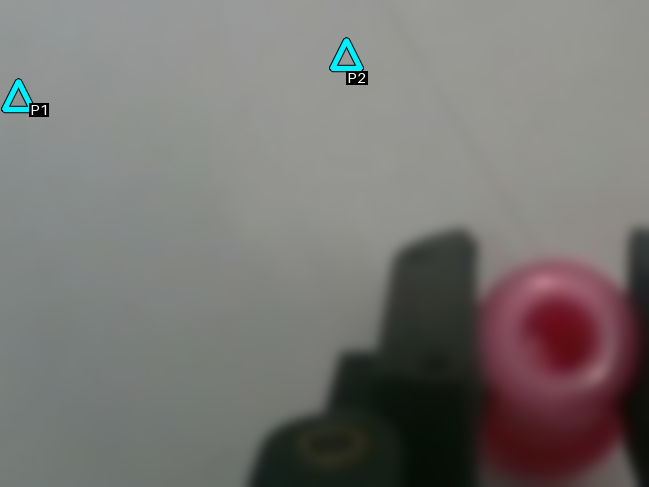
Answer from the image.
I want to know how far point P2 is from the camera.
0.157 metres
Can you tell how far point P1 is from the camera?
0.168 metres
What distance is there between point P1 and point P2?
0.059 metres
